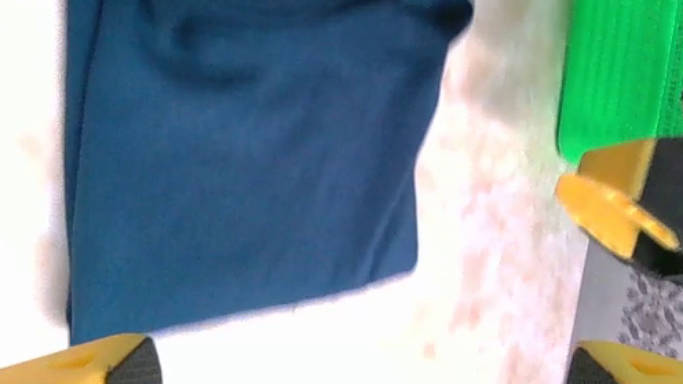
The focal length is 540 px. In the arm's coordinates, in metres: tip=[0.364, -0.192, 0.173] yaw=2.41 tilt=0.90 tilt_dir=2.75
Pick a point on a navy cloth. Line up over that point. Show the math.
Navy cloth: pixel (265, 7)
Going straight down, the gripper lands at: (25, 207)
Gap right in the picture ≈ 0.098 m
Gap up in the picture ≈ 0.076 m
Picture right, in the arm's axes = (cos(yaw), sin(yaw)) = (cos(2.41), sin(2.41)) = (-0.744, 0.668)
Picture up, in the arm's axes = (-sin(yaw), cos(yaw)) = (-0.668, -0.744)
Move = gap right * picture right + gap up * picture up = 0.098 * (-0.744, 0.668) + 0.076 * (-0.668, -0.744) = (-0.124, 0.009) m
Target = tip + move = (0.364, -0.192) + (-0.124, 0.009) = (0.240, -0.183) m
Distance to move = sqrt((-0.124)^2 + 0.009^2) = 0.124 m
Lined up already (within 0.02 m)? 0.124 >= 0.02, so no
